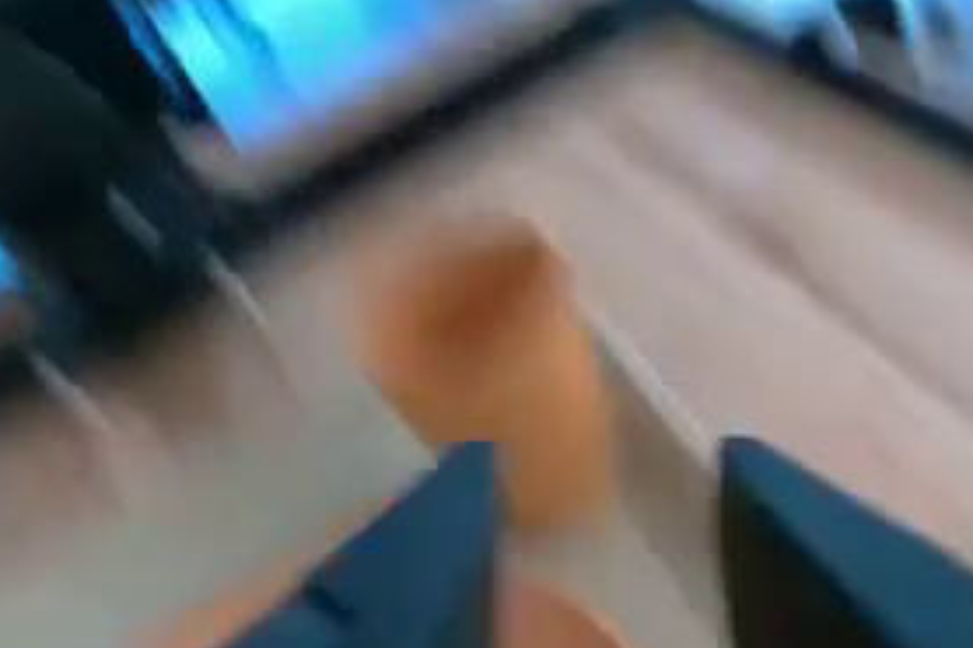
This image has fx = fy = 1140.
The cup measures 71 millimetres across.
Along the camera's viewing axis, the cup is 430 millimetres out.
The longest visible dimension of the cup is 119 millimetres.
